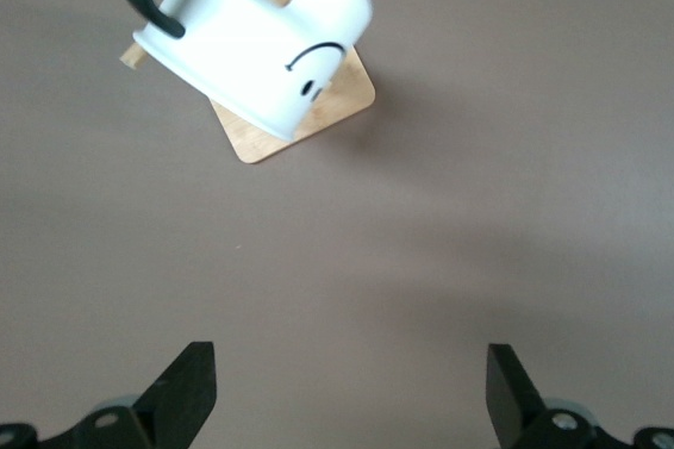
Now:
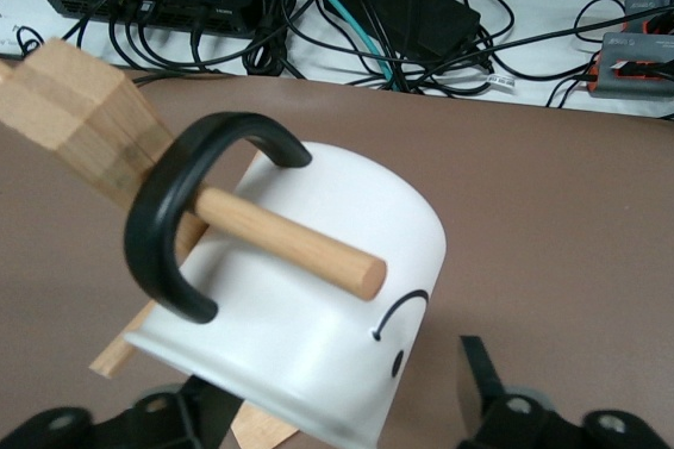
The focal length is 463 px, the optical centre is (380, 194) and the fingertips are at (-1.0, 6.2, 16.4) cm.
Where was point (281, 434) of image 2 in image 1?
[268, 149]
